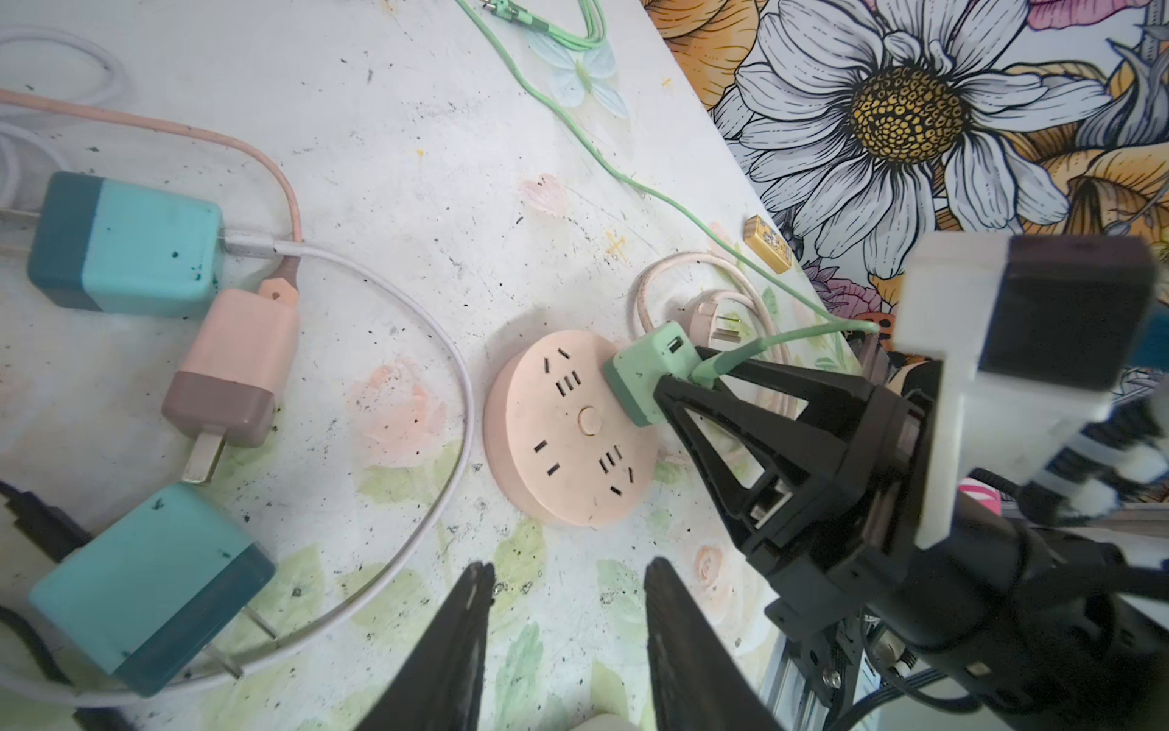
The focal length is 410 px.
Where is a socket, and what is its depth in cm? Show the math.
Location: (570, 437)
Edges: (525, 349), (607, 524)
Size in pixels = √((607 − 525)² + (524 − 349)²) = 193 px
Actual size ≈ 9.5 cm
Distance = focal length × actual size ÷ size in pixels = 410 × 9.5 ÷ 193 = 20.2 cm
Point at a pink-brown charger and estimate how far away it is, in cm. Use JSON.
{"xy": [232, 373], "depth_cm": 13.9}
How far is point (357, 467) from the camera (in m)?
0.19
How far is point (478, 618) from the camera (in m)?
0.08
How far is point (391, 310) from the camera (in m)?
0.21
